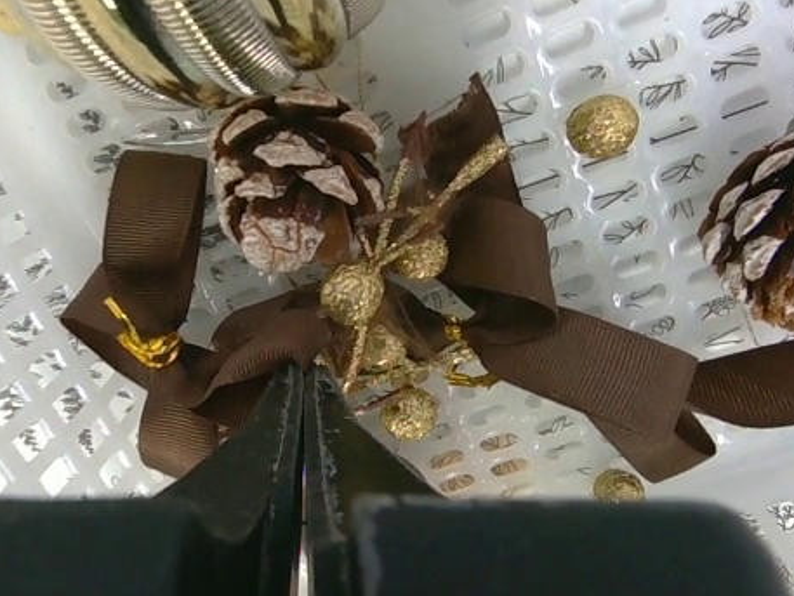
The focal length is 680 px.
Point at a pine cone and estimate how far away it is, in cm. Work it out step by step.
Pixel: (779, 230)
Endpoints: (778, 141), (778, 325)
Apparent size = 325 − 141 = 184 px
Physical size ≈ 3.8 cm
Distance = focal length × physical size / apparent size = 680 × 3.8 / 184 = 14.0 cm
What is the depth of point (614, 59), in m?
0.152
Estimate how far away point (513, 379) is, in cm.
15.0
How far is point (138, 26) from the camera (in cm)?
9.6
